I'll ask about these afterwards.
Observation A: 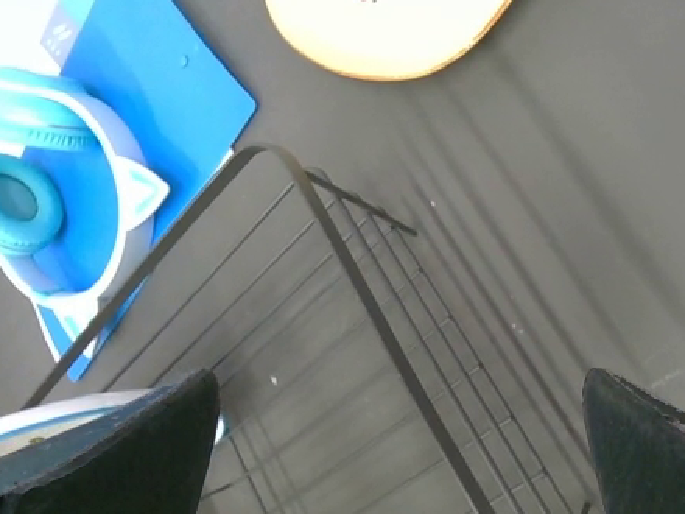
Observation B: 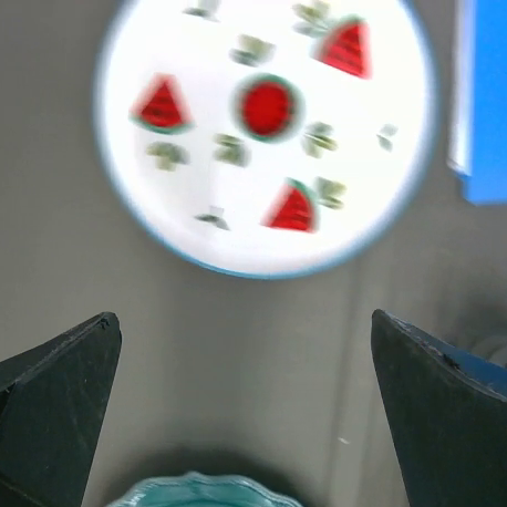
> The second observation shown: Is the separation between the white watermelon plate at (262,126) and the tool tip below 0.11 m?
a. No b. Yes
a
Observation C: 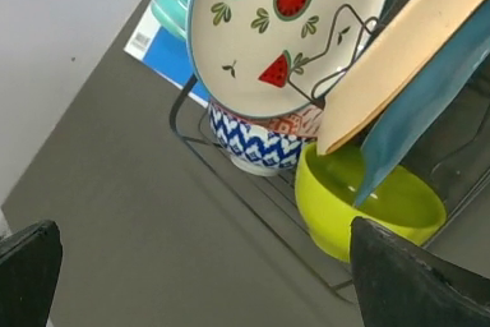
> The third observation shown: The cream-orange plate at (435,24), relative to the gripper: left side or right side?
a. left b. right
b
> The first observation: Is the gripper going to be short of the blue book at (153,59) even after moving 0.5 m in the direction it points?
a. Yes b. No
b
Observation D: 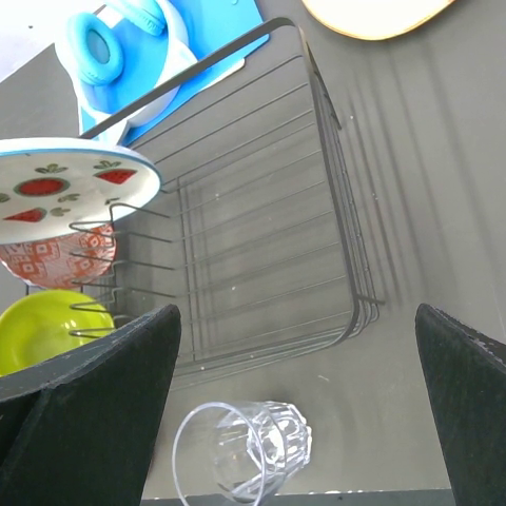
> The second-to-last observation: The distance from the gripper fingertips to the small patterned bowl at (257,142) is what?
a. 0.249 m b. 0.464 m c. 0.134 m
a
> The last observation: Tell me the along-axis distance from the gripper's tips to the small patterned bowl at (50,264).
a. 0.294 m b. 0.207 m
b
